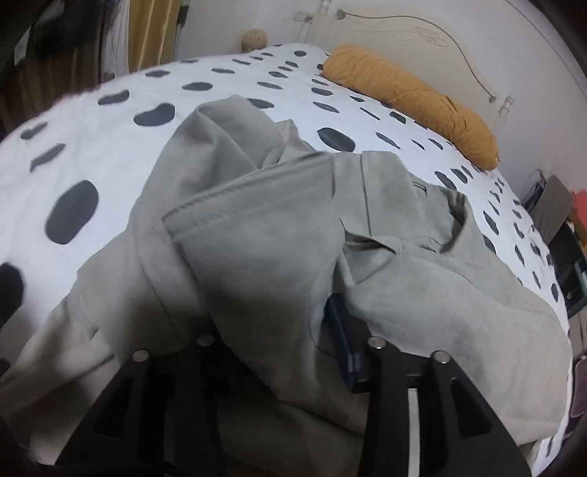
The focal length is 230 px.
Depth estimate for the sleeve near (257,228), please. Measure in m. About 0.086 m.
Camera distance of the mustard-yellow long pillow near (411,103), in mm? About 623 mm.
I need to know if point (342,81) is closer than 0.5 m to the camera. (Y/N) N.
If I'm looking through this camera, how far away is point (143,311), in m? About 0.085 m.
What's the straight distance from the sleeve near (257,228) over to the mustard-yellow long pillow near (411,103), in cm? About 86.7 cm.
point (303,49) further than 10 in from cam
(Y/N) Y.
